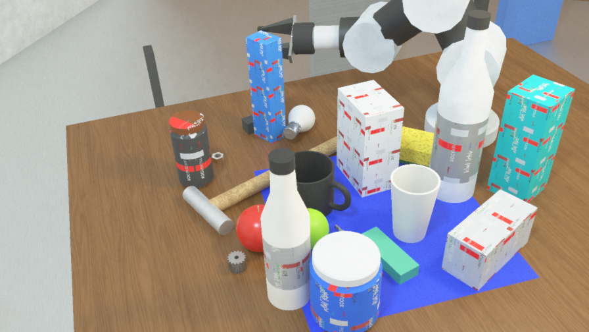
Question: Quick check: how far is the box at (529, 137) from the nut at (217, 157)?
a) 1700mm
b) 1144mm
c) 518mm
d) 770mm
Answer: c

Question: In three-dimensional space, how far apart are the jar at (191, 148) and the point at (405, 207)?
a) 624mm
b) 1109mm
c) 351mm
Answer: c

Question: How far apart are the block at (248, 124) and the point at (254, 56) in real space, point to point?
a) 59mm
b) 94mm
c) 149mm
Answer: c

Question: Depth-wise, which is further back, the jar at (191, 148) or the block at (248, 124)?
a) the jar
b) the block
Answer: b

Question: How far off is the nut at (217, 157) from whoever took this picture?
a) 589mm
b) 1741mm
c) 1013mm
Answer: c

